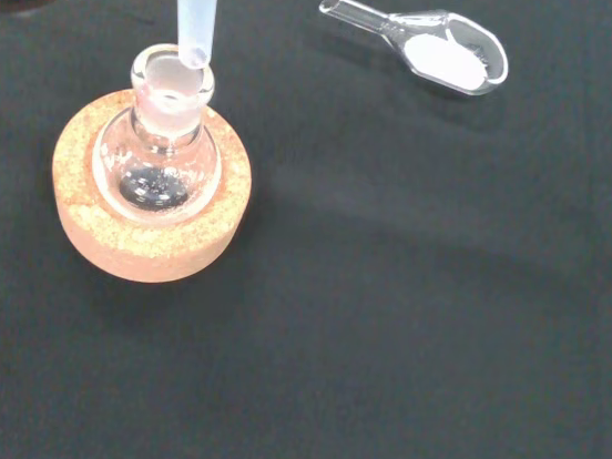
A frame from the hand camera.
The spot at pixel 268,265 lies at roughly 304 millimetres from the camera.
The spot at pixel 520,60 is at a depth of 396 millimetres.
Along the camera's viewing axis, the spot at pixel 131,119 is 242 millimetres out.
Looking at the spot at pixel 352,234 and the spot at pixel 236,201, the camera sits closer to the spot at pixel 236,201.
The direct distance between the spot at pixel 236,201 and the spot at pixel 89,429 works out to 105 millimetres.
